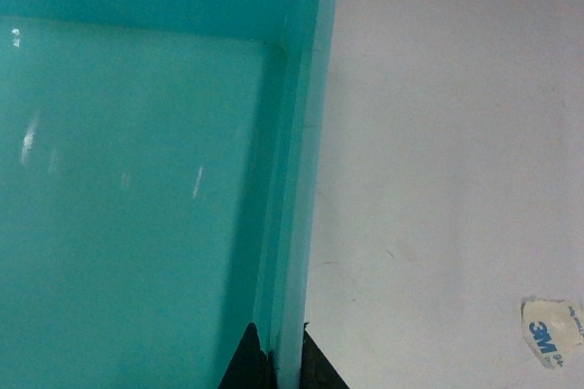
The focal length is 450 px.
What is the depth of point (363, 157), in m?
0.211
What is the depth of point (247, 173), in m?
0.207
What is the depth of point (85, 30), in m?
0.232
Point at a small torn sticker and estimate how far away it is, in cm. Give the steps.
Pixel: (553, 326)
Opposite edges: (552, 300), (552, 368)
Size in the image = 368 - 300 = 68 px
Actual size ≈ 2.7 cm
Distance from the camera = focal length × actual size / size in the image = 450 × 2.7 / 68 = 17.9 cm
